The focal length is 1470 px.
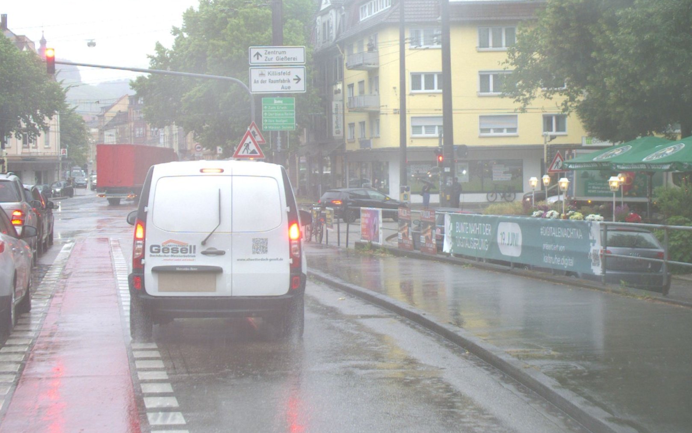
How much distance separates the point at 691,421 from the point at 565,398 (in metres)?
1.52

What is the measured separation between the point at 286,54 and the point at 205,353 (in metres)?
32.4

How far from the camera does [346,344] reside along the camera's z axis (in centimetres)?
1393

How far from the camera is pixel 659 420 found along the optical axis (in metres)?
8.86

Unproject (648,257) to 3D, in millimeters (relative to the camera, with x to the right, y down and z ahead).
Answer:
(5163, 703, 25157)

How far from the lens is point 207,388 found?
540 inches

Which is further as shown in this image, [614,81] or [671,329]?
[614,81]

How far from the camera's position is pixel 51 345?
13.8m

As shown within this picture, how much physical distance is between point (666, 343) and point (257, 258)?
12.6ft

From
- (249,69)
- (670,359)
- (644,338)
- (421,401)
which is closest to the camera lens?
(421,401)

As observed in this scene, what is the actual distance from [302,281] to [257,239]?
0.60m

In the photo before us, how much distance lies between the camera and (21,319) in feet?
48.4

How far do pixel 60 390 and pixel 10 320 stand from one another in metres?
4.01

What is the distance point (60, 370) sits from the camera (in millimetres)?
12266

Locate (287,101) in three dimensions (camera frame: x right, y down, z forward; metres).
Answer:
(-1.81, -3.54, 45.50)

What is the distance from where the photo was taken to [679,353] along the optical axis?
40.2 feet

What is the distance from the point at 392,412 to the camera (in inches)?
394

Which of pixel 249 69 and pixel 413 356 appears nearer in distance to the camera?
pixel 413 356

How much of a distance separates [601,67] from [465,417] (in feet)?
136

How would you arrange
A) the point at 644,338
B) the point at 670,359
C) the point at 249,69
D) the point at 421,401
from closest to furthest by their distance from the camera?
the point at 421,401 < the point at 670,359 < the point at 644,338 < the point at 249,69

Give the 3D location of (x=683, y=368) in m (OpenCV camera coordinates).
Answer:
(2.60, 1.17, 11.36)

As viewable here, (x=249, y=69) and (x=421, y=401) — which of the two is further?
(x=249, y=69)

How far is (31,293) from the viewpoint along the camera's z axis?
1473 cm
